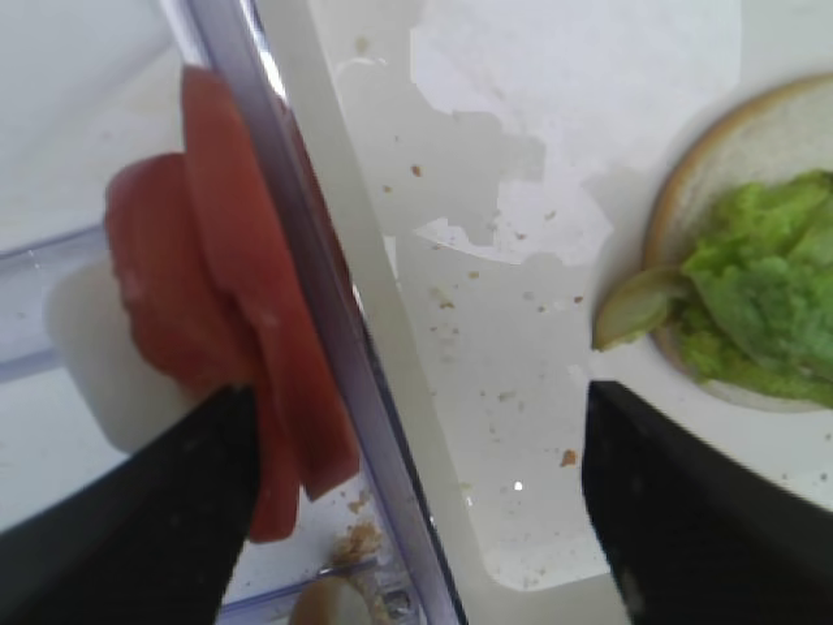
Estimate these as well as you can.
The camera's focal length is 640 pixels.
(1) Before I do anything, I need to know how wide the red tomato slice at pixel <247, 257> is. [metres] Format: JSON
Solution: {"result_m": 0.012}
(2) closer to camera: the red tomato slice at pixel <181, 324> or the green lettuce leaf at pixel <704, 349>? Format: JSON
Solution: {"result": "red tomato slice"}
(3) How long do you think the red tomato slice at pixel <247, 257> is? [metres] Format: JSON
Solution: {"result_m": 0.083}
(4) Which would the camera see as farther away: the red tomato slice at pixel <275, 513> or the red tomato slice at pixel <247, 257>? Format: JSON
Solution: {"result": "red tomato slice at pixel <275, 513>"}
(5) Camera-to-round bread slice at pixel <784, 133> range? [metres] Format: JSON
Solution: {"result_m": 0.157}
